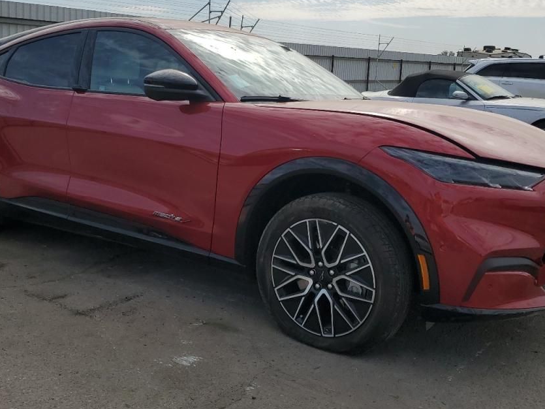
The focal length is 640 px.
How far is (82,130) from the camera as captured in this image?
153 inches

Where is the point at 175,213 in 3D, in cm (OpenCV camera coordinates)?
(-53, 5, 351)

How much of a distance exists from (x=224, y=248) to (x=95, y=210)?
37.9 inches

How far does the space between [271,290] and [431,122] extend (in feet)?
3.70

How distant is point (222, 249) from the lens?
3.39m

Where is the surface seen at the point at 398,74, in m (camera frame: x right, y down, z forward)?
(5.29, -5.45, 26.99)

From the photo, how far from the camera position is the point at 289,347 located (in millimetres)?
3177

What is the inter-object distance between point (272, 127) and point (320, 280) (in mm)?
792

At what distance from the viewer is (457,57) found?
35.7m

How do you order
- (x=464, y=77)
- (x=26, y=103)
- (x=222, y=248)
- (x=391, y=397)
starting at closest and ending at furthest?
(x=391, y=397) < (x=222, y=248) < (x=26, y=103) < (x=464, y=77)

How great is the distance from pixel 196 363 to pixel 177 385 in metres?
0.22

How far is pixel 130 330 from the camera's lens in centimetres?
328

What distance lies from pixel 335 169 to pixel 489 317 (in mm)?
922

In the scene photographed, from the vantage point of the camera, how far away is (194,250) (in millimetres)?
3481

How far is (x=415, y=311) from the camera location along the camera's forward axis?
3.05 m

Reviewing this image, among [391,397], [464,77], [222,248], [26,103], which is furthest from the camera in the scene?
[464,77]

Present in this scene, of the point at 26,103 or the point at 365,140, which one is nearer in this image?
the point at 365,140

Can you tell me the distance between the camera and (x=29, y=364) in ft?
9.37

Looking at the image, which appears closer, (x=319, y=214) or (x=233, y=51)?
(x=319, y=214)

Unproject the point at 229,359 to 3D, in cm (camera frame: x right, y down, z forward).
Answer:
(-20, 72, 302)

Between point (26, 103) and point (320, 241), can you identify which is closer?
point (320, 241)

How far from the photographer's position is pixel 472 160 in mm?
2817

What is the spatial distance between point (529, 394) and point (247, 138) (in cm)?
173
